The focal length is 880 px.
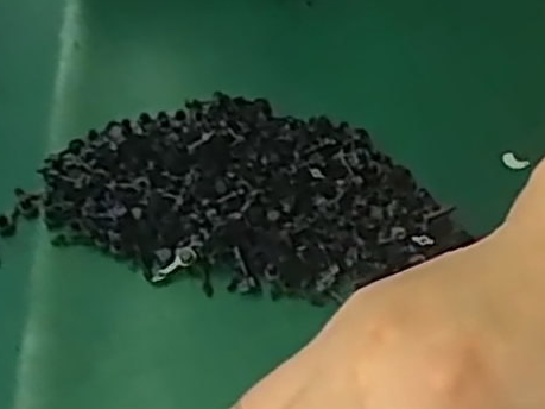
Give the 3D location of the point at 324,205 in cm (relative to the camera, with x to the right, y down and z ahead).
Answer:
(2.0, 0.0, 33.2)

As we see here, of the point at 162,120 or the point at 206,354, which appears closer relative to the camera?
the point at 206,354

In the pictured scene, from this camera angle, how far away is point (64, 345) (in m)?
0.303

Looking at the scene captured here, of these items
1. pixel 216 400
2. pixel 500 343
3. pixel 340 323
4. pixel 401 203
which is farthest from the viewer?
pixel 401 203

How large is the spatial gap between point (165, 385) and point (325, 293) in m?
0.064

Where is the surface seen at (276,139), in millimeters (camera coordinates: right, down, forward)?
(2, -27, 362)

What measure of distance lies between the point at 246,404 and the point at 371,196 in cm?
13.2

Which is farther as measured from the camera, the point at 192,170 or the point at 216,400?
the point at 192,170

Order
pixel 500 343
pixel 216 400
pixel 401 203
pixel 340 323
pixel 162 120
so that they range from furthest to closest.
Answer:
1. pixel 162 120
2. pixel 401 203
3. pixel 216 400
4. pixel 340 323
5. pixel 500 343

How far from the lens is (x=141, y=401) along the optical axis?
0.289 meters

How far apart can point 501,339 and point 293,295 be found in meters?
0.123

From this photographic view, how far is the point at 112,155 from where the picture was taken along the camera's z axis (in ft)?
1.172

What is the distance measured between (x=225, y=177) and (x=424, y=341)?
0.158 metres

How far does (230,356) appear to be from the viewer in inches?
11.87

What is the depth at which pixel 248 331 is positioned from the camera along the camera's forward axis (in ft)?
1.007

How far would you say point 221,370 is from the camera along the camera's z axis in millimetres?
299

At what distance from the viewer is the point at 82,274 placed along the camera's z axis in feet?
1.078

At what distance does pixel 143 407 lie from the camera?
288 mm

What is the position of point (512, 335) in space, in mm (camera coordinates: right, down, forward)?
(56, 30, 199)

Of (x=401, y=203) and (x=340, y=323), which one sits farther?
(x=401, y=203)

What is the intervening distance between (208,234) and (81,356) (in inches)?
2.44

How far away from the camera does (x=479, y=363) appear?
0.629 ft

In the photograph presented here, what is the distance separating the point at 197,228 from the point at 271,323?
47 mm
